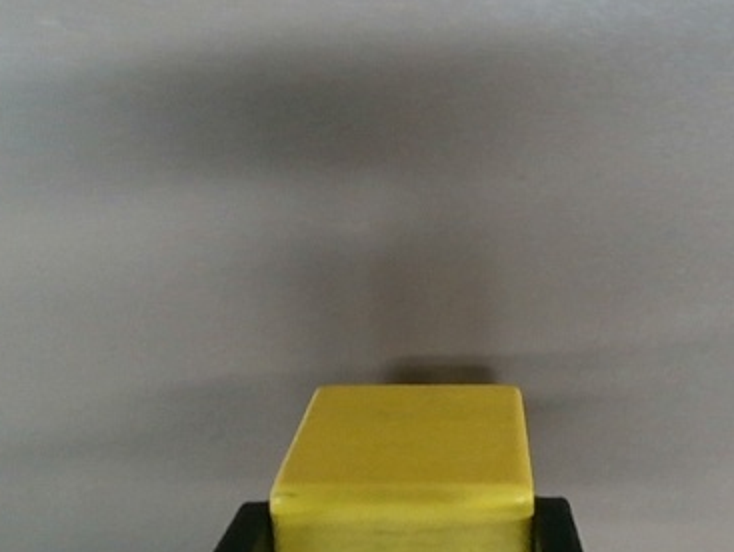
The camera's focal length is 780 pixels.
Going straight from the spot at [689, 493] to the block at [405, 545] covers 98 millimeters.
Ranking the spot at [393, 551] and the spot at [143, 471] by depth, the farther comes out as the spot at [143, 471].
Looking through the camera, the spot at [285, 289] is about 200 millimeters away.
